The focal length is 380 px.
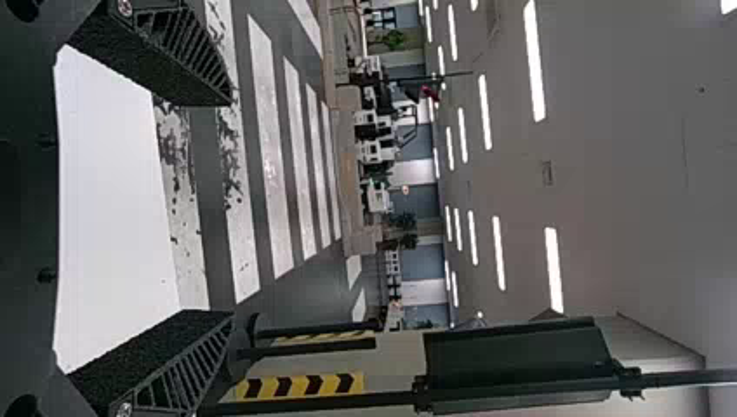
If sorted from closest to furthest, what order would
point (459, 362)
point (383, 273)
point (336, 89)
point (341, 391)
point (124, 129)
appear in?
point (124, 129) → point (459, 362) → point (341, 391) → point (336, 89) → point (383, 273)

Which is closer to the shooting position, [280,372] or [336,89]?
[280,372]

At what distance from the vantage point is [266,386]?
7.462 ft

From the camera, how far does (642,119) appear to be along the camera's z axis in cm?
236.6

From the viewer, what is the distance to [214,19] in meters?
2.475

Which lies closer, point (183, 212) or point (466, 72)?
point (183, 212)

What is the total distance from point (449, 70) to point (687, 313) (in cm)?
835.1

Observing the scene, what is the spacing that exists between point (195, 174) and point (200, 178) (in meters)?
0.054

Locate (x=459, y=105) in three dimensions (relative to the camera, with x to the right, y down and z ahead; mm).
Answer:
(1943, -2323, 8598)

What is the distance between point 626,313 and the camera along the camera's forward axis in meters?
2.736

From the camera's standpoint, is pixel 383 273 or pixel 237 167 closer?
pixel 237 167

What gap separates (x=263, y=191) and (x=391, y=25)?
12158 millimetres

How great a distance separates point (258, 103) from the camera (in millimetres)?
3170

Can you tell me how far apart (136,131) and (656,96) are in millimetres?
2683

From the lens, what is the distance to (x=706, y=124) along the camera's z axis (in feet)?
6.181

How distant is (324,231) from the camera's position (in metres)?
5.159

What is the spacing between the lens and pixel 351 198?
700.2 cm

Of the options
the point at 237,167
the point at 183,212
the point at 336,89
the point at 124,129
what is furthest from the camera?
the point at 336,89

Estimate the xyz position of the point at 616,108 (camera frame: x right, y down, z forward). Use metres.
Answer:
(1.704, -0.694, 2.640)

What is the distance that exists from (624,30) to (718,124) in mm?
997

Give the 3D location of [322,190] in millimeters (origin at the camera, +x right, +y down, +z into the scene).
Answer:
(-732, -234, 5330)

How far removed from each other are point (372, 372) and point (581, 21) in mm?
3087

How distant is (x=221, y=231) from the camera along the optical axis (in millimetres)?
2332
